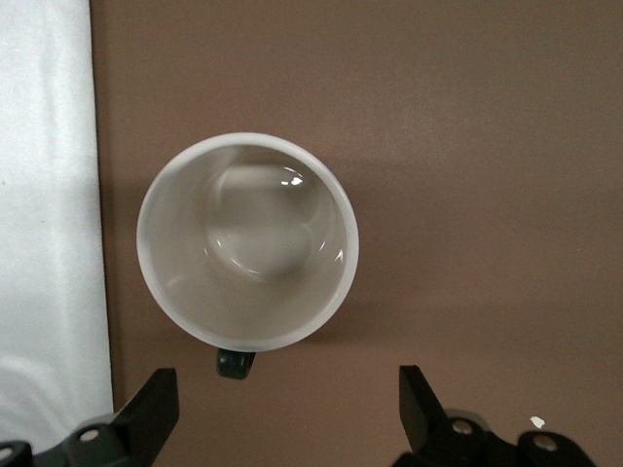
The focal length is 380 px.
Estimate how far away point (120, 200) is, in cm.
24.3
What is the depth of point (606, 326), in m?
0.26
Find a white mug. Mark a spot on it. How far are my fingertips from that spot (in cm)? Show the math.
Where the fingertips would meet: at (288, 372), depth ≈ 16.4 cm
White mug: at (247, 241), depth ≈ 24.7 cm
Ahead = object depth − fingertip depth = 24.7 − 16.4 = 8.3 cm
Right of the fingertips ≈ -3.2 cm
Down from the fingertips ≈ -5.5 cm
Straight-line distance = √(ahead² + right² + down²) = √(8.3² + (-3.2)² + (-5.5)²) = 10.5 cm
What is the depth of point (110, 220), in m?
0.25
